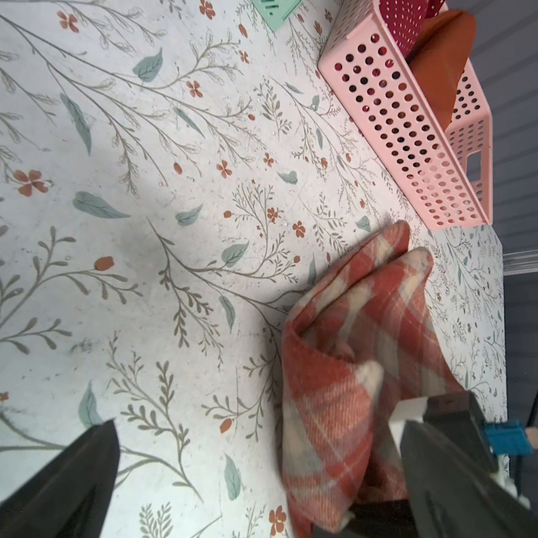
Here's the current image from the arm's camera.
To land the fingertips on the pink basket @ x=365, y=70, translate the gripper 4.8 inches to the right, 4.8 inches up and 12.9 inches forward.
